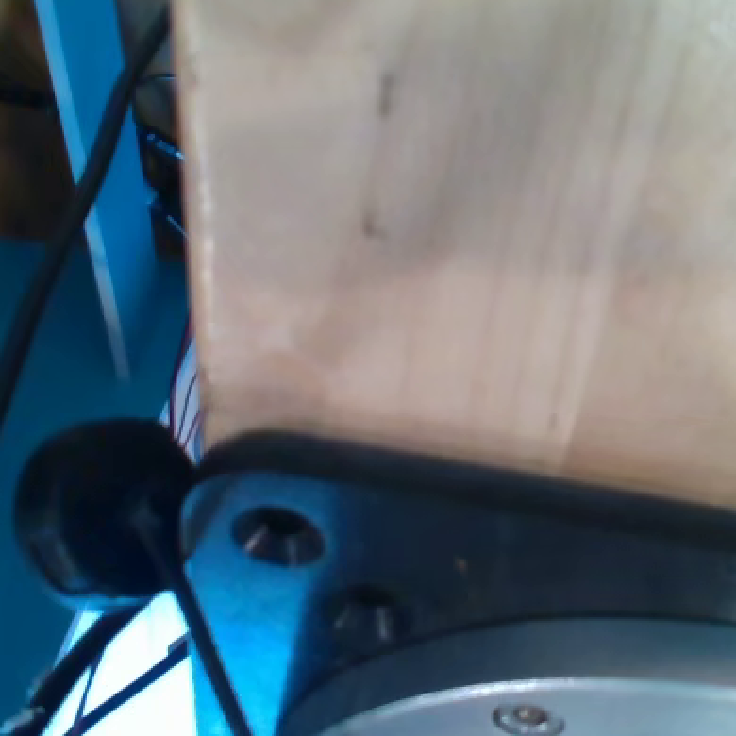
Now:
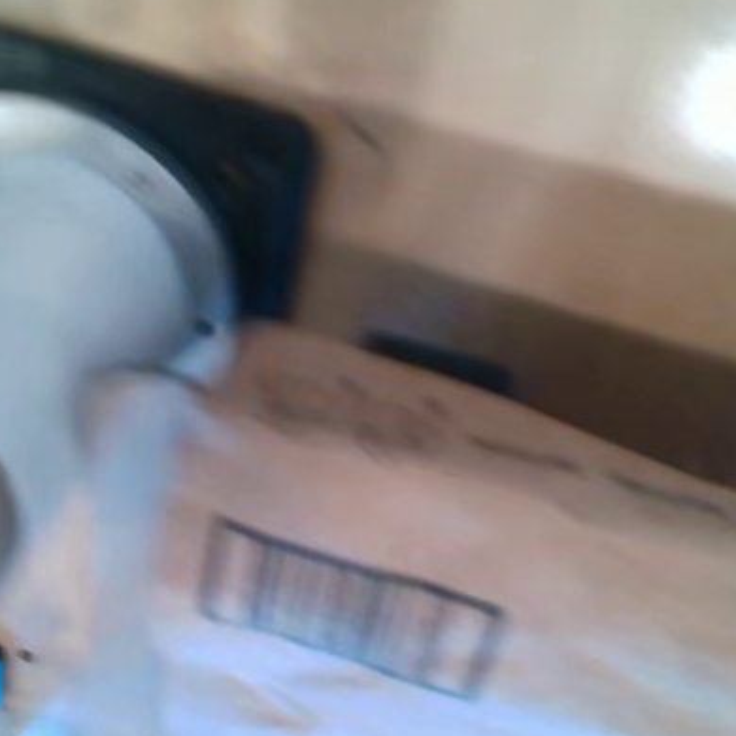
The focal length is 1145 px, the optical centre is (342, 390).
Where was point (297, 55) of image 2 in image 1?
out of view
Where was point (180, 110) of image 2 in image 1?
out of view
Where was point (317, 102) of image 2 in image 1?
out of view
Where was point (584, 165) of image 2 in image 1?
out of view
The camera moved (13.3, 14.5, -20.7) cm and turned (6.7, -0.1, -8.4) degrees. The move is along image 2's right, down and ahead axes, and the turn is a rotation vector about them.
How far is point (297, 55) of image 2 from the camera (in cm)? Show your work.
In image 1: out of view, so can't triangulate
Estimated depth ≈ 32.3 cm
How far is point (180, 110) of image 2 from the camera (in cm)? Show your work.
In image 1: out of view, so can't triangulate
Estimated depth ≈ 33.8 cm
